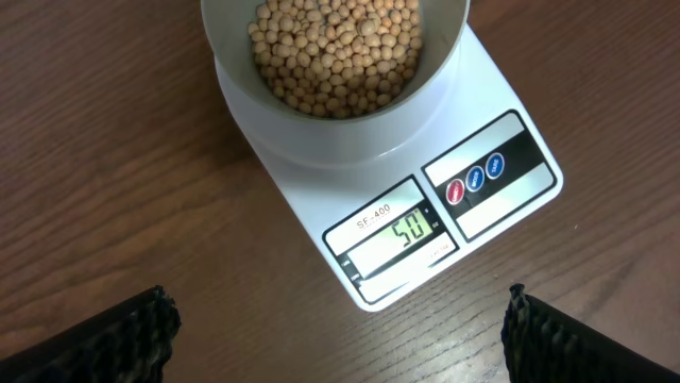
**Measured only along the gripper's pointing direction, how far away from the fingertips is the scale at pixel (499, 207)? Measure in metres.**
0.116

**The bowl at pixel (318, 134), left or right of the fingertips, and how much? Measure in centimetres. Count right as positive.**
-1.2

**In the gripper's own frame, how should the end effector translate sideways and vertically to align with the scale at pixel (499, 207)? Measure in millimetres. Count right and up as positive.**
(98, -30)

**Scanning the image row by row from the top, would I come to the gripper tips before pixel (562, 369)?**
yes

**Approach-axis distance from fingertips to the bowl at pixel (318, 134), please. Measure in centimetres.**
10.3

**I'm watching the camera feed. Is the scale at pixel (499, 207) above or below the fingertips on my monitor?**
above

